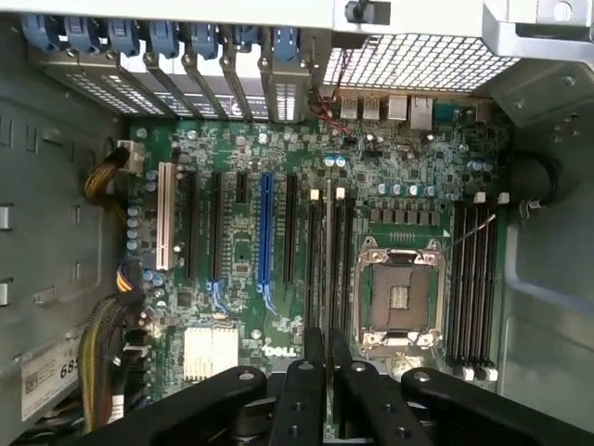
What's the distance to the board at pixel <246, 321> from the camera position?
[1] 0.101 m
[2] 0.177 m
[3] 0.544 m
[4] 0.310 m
[4] 0.310 m
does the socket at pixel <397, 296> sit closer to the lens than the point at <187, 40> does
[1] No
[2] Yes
[1] No
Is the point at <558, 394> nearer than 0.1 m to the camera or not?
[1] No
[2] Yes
[1] No
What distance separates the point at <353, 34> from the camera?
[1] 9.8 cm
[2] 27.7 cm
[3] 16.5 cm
[3] 16.5 cm
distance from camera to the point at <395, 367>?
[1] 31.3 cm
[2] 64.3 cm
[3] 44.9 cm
[1] 31.3 cm
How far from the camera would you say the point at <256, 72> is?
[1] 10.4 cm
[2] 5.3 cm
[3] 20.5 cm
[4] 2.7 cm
[3] 20.5 cm
